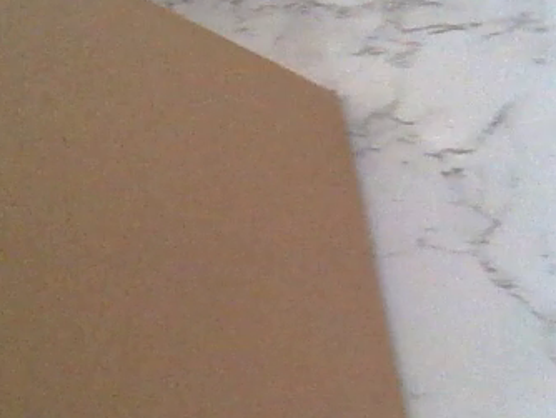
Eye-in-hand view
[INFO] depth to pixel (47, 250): 12.9 centimeters
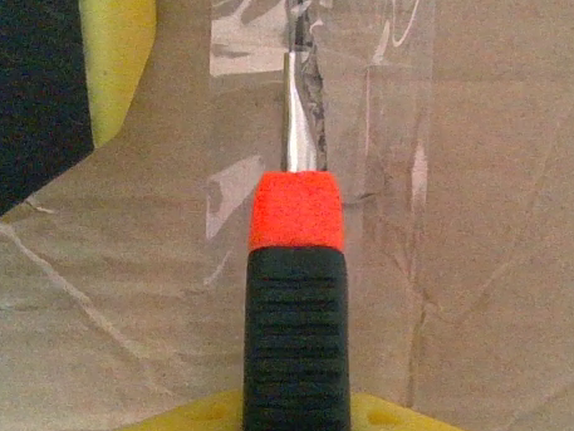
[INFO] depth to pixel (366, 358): 10.3 centimeters
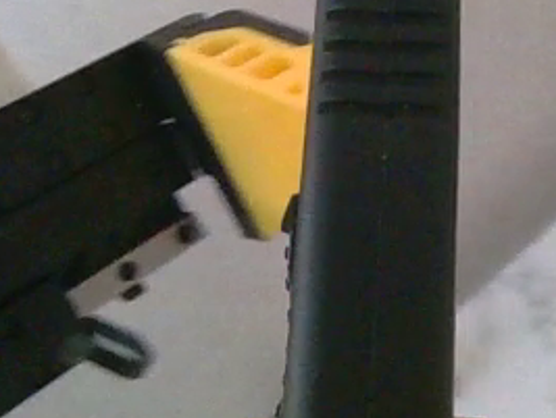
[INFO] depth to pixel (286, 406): 7.2 centimeters
